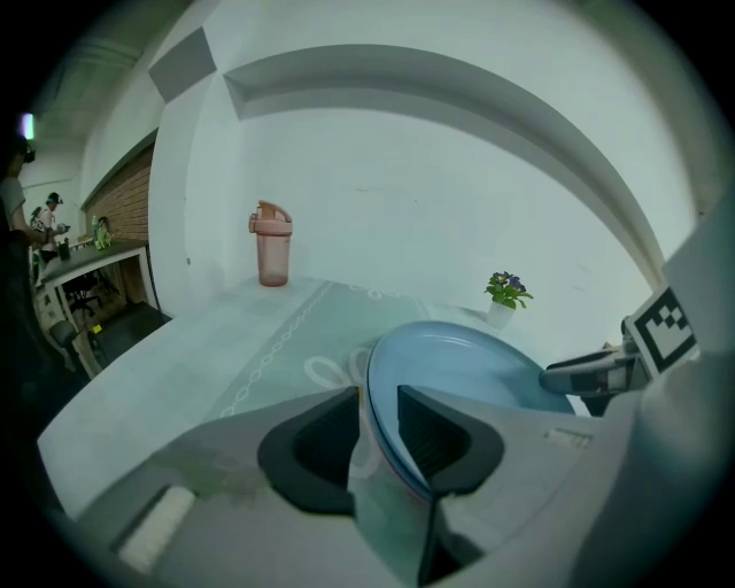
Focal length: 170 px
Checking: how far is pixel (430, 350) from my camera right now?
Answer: I'd say 204 mm.
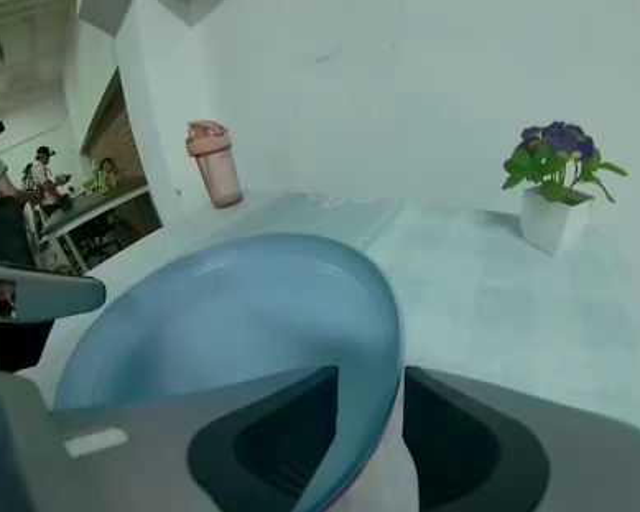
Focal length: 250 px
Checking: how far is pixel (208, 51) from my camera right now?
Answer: I'd say 673 mm.
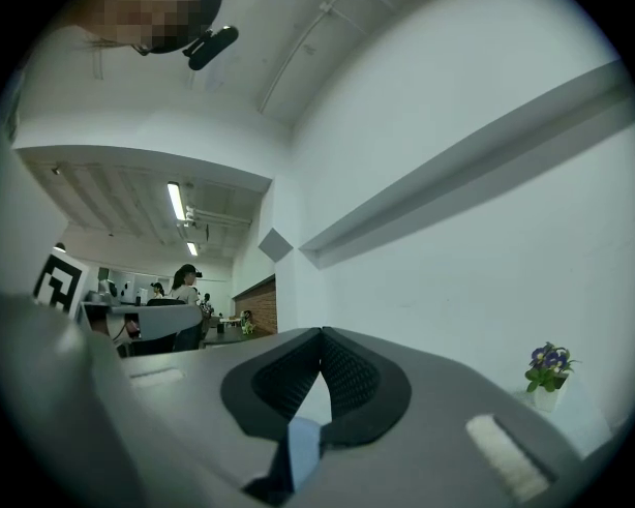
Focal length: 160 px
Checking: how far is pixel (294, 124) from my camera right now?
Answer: I'd say 1553 mm.
